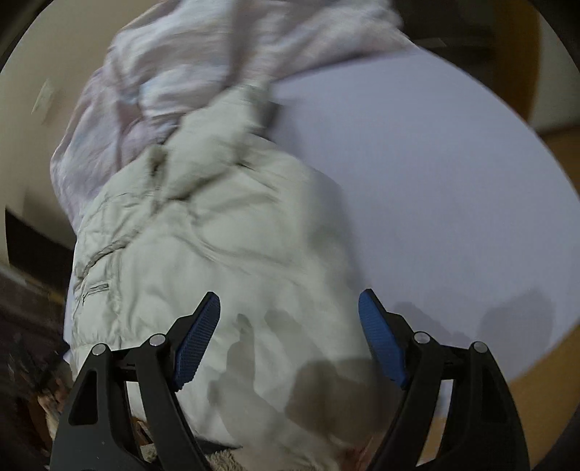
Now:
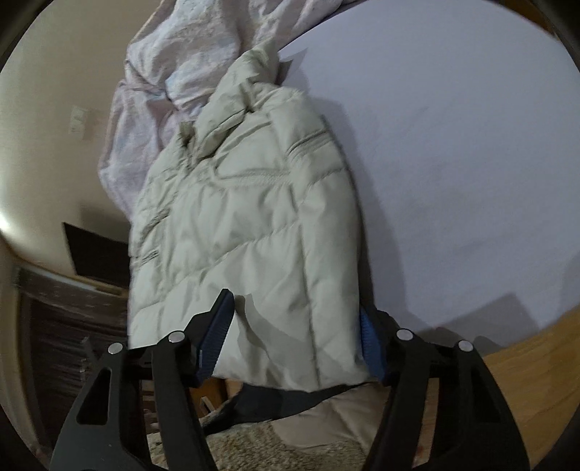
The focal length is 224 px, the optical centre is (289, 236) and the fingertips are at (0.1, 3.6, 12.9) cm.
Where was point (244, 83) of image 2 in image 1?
[239, 130]
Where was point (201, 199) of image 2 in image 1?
[181, 259]
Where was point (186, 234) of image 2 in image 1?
[156, 292]
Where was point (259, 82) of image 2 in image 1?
[256, 133]
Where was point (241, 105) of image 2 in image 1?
[231, 155]
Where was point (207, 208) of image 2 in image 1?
[191, 274]
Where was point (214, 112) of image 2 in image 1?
[200, 155]
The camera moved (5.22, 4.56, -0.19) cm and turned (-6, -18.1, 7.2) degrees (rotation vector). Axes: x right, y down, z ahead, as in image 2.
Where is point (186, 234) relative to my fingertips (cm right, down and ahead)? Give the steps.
Same point in image 1: (156, 292)
Lens distortion: too large to triangulate
Depth ≈ 21.2 cm
Right of the camera ≈ -10.5 cm
Down from the camera ≈ -0.2 cm
Offset = (right, down, depth) - fingertips = (-10.5, -0.2, 21.2) - (0.1, 3.6, 12.9) = (-10.6, -3.8, 8.3) cm
If I closed now, would that point be between the fingertips? no
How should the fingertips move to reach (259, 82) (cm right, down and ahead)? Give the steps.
Same point in image 1: (256, 133)
Lens distortion: large, but it mostly cancels out here
Corrected for the turn = (256, 133) rotated by (6, 18.1, -7.2) degrees = (312, 104)
Disparity in x = 312 - 259 = 53 px
Pixels from centre = 312 - 289 = 23 px
Depth = (focal length * move right - pixels from centre * move ahead) / disparity = (224 * 5.22 - 23 * (-0.19)) / 53 = (1169.28 - (-4.37)) / 53 = 1173.65 / 53 = 22.1 cm
Right of the camera ≈ -3.6 cm
Down from the camera ≈ -18.5 cm
Offset = (right, down, depth) - fingertips = (-3.6, -18.5, 22.1) - (0.1, 3.6, 12.9) = (-3.7, -22.1, 9.2) cm
If I closed now, would that point be between the fingertips? no
